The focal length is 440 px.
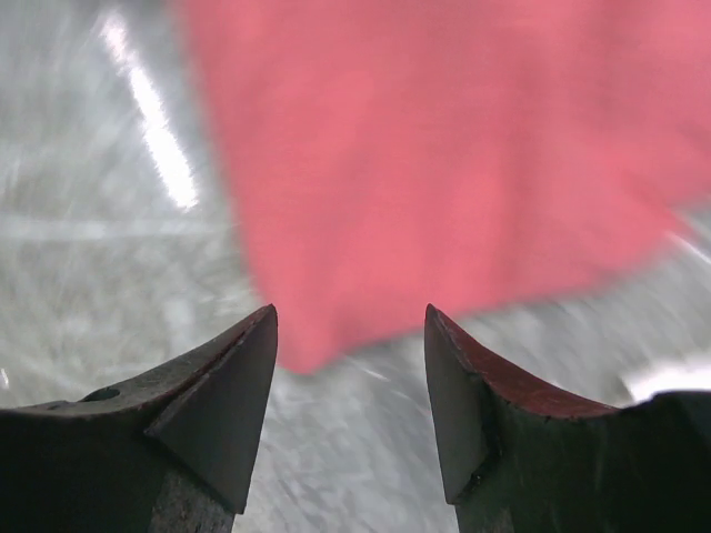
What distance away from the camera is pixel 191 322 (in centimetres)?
23.6

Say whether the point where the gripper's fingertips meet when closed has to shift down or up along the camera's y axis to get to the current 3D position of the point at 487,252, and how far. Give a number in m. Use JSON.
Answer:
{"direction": "up", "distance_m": 0.025}

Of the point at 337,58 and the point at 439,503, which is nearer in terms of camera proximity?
the point at 337,58

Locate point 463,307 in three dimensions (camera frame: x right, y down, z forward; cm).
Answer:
(5.3, 2.3, 23.2)

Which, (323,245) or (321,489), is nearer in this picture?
(323,245)

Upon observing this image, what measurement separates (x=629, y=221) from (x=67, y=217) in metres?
0.299

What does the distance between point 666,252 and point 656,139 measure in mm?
63

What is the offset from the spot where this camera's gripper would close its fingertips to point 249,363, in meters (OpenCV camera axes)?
(-0.024, 0.007, -0.037)

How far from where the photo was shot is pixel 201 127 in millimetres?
226

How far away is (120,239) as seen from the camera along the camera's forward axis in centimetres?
23.0

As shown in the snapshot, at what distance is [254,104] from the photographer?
220 mm

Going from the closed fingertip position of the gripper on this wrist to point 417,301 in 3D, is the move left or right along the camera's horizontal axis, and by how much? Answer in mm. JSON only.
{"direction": "right", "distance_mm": 33}

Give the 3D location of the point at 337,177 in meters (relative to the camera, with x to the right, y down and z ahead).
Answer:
(-0.014, -0.044, 0.221)

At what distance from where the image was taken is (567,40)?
227 millimetres

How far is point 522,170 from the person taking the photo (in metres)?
0.227

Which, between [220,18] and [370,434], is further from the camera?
[370,434]

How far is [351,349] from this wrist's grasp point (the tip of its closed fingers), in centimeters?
9.5

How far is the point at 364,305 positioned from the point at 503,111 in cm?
12.4

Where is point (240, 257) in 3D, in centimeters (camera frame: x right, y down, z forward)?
(-6.6, -0.4, 23.4)

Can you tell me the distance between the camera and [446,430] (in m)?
0.104

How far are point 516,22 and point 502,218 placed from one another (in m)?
0.102

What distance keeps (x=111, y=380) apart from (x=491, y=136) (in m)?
0.242

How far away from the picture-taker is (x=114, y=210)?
22.8 centimetres

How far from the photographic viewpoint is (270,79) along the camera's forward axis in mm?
219

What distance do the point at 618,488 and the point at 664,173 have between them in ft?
0.839
